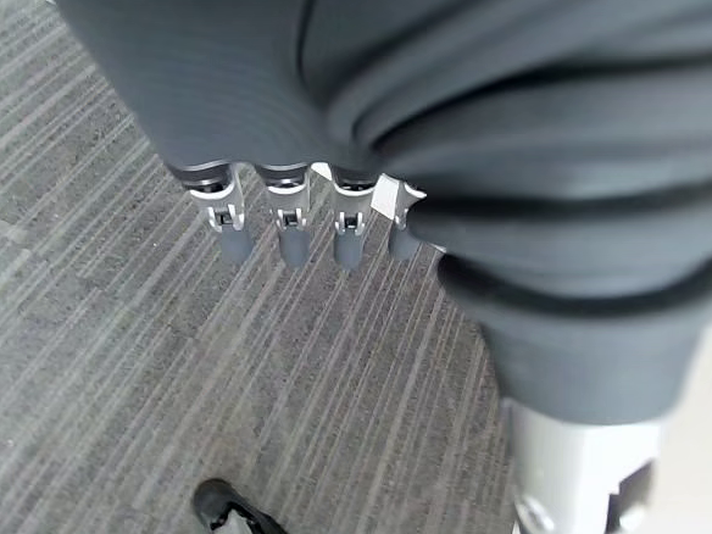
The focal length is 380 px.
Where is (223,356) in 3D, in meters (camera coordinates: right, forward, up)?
(-0.211, 0.603, -0.144)

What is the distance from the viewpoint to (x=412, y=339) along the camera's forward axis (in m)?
0.740

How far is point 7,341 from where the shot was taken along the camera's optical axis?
518 millimetres

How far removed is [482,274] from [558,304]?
1.3 cm

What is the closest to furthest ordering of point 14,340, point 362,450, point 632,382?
point 632,382 → point 14,340 → point 362,450

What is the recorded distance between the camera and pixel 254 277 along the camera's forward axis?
25.78 inches

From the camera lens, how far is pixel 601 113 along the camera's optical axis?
4.2 centimetres

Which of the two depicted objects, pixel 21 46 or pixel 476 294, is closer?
pixel 476 294

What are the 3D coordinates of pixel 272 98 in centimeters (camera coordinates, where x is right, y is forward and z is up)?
(-1.5, 6.9, 2.9)

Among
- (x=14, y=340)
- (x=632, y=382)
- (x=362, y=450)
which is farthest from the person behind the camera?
(x=362, y=450)

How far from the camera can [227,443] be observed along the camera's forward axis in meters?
0.572

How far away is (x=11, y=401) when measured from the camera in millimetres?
502

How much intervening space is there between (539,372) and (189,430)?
0.617 metres

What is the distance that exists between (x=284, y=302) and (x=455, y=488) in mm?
466

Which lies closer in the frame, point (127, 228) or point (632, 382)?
point (632, 382)

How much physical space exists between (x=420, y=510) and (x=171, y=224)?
0.647m

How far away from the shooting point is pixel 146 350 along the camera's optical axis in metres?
0.570

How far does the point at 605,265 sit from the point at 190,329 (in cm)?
63.0

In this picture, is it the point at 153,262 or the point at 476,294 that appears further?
the point at 153,262

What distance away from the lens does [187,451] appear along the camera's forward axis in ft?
1.813

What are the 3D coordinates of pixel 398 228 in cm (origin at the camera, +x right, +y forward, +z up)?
(1.8, 15.9, 1.6)

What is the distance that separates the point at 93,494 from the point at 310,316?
39.4 cm

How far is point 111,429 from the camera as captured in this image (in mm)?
531
